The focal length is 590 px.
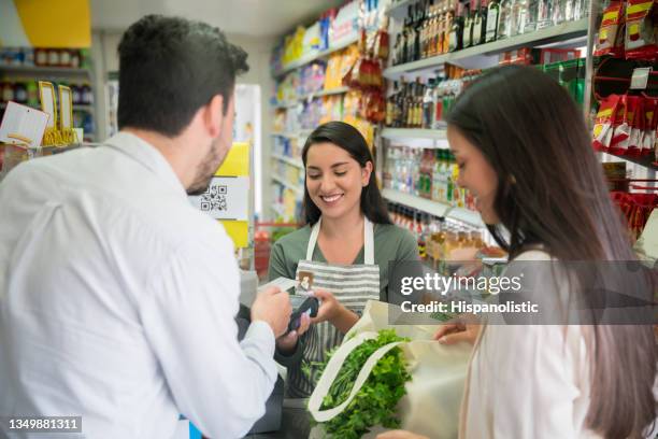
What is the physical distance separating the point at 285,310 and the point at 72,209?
0.58 m

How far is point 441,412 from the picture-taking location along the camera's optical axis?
4.20 ft

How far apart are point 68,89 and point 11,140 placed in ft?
1.53

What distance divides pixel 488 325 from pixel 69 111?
1.99m

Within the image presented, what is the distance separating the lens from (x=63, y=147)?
2.11 metres

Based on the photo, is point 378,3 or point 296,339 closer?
point 296,339

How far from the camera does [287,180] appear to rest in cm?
909

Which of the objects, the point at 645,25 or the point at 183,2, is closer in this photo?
the point at 645,25

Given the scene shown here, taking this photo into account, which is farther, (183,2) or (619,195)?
(183,2)

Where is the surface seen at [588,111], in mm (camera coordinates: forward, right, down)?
(2146, 942, -392)

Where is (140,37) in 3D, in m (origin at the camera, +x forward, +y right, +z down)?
(1.13, -0.36, -0.35)

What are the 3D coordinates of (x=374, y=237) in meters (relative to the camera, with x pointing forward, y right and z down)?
(2.39, 0.18, 0.07)

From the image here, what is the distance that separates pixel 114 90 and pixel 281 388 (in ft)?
31.8

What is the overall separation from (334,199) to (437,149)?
173cm

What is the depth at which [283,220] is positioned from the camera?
903 centimetres

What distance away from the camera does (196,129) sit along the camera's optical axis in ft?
3.80

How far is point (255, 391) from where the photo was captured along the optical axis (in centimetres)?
112

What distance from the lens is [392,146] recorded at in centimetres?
473

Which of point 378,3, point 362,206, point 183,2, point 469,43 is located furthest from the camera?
point 183,2

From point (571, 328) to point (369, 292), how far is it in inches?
47.9

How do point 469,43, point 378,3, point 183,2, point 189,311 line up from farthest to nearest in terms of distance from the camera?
point 183,2, point 378,3, point 469,43, point 189,311

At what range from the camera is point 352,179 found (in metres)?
2.32

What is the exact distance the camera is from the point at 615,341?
1.05 metres
